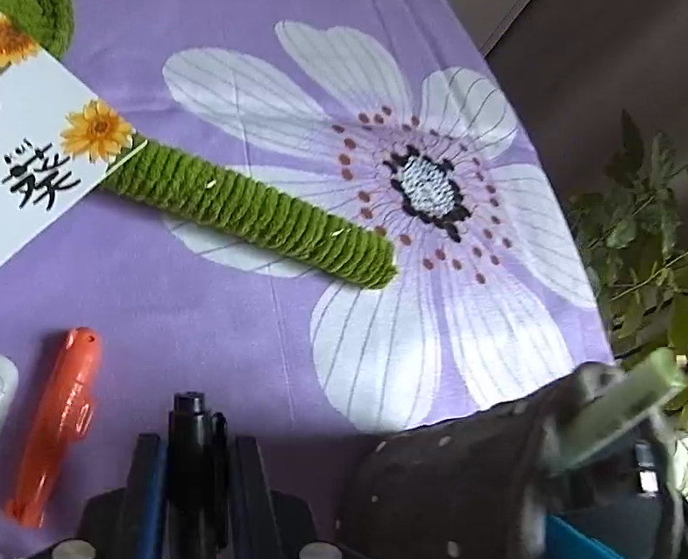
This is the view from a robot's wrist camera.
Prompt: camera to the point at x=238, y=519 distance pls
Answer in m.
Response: around 0.088 m

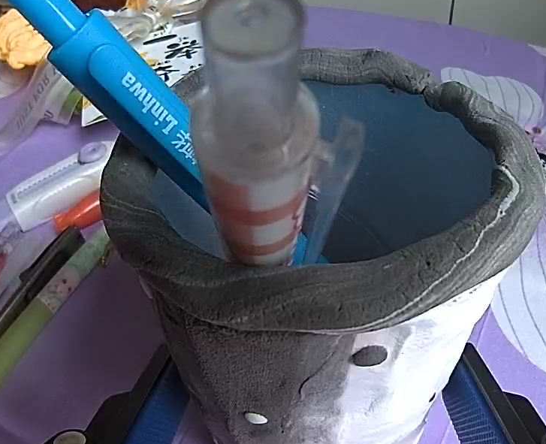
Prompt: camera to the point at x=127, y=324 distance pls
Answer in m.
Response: around 0.164 m

